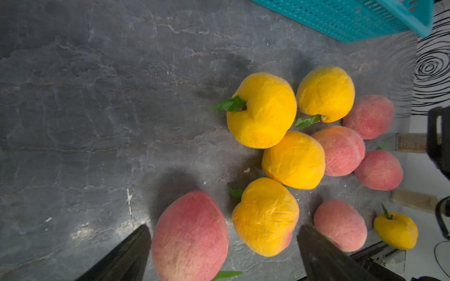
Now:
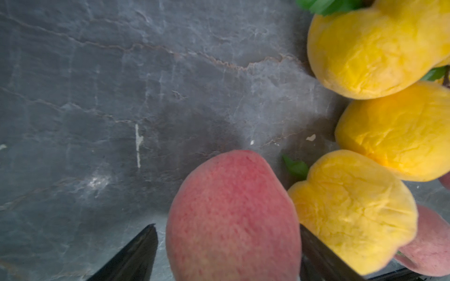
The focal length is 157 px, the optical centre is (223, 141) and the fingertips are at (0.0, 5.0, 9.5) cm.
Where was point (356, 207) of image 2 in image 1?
[261, 214]
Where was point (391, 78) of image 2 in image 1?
[265, 141]
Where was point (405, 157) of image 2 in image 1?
[290, 178]
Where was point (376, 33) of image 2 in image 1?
[247, 126]
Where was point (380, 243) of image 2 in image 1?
[275, 233]
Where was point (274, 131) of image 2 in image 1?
[219, 172]
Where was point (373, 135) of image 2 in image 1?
[274, 167]
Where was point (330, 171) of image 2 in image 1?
[250, 195]
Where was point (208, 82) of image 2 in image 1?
[170, 154]
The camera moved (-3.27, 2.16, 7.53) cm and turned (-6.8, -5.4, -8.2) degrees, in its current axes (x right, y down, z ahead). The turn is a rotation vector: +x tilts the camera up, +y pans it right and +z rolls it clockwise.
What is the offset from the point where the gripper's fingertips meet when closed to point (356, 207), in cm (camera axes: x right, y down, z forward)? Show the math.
Same point in image 1: (261, 214)
Lens distortion: small
With the camera's turn undone = (261, 214) rotated by (6.8, 5.4, 8.2) degrees = (265, 199)
Disparity in x = 265 - 356 = -91 px
Pixels from centre = 265 - 223 = 42 px
Depth = (focal length × move right - pixels from centre × move ahead) / disparity = (157 × (-3.27) - 42 × 7.53) / (-91) = (-513.39 - 316.26) / (-91) = -829.65 / (-91) = 9.1 cm
Right of the camera ≈ 7.7 cm
Down from the camera ≈ 3.6 cm
From the fingertips = (right, down, depth) - fingertips = (7.7, 3.6, 9.1) - (0.0, 5.0, 9.5) = (7.7, -1.4, -0.4) cm
Between the fingers? no
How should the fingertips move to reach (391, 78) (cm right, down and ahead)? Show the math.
Same point in image 1: (265, 141)
Lens distortion: small
With the camera's turn undone = (265, 141) rotated by (6.8, 5.4, 8.2) degrees = (282, 129)
Disparity in x = 282 - 391 = -109 px
Pixels from centre = 282 - 223 = 59 px
Depth = (focal length × move right - pixels from centre × move ahead) / disparity = (157 × (-3.27) - 59 × 7.53) / (-109) = (-513.39 - 444.27) / (-109) = -957.66 / (-109) = 8.8 cm
Right of the camera = (x - centre x) × depth / focal length = (391 - 223) × 8.8 / 157 = 9.4 cm
Down from the camera = (y - centre y) × depth / focal length = (78 - 141) × 8.8 / 157 = -3.5 cm
From the fingertips = (right, down, depth) - fingertips = (9.4, -3.5, 8.8) - (0.0, 5.0, 9.5) = (9.4, -8.5, -0.7) cm
Between the fingers? no
